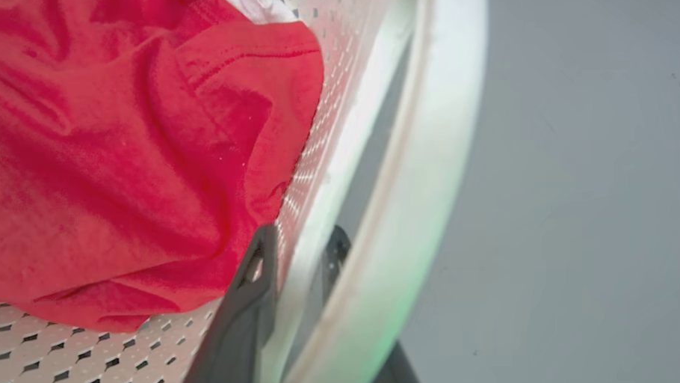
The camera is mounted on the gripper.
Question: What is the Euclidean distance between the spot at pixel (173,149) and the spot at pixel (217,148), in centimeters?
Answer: 2.1 cm.

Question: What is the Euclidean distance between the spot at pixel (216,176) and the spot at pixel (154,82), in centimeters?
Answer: 5.3 cm.

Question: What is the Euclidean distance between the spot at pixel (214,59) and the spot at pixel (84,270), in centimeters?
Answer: 11.7 cm.

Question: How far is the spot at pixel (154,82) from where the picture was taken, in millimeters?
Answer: 169 mm.

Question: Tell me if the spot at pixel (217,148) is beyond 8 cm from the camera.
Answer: Yes.

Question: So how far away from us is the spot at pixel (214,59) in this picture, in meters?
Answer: 0.177 m.

